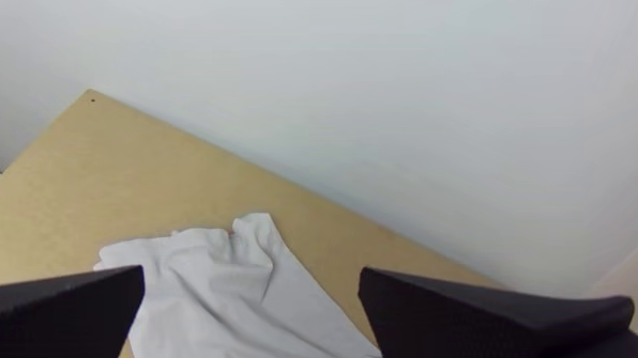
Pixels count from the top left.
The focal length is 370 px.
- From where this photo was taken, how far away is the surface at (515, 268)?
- about 85 centimetres
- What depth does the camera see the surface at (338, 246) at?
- about 60 centimetres
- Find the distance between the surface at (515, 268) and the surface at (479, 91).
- about 54 centimetres
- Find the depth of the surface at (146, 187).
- about 46 centimetres
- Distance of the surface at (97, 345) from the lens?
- about 7 centimetres
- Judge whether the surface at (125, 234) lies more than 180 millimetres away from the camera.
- yes
